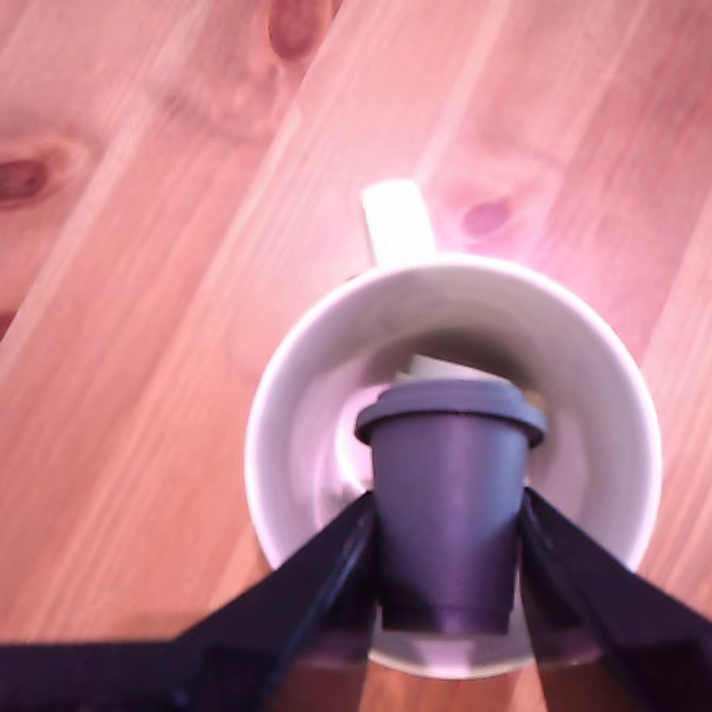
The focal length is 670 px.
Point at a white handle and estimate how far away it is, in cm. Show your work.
Position in the image: (395, 208)
Edges: (367, 229), (427, 216)
Size in the image = √((427 − 367)² + (229 − 216)²) = 61 px
True size ≈ 1.4 cm
Depth = focal length × true size / size in the image = 670 × 1.4 / 61 = 15.4 cm
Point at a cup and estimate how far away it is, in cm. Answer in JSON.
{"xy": [478, 312], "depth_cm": 15.7}
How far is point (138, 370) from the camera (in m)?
0.209
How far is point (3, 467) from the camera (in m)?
0.203
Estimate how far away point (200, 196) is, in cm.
21.8
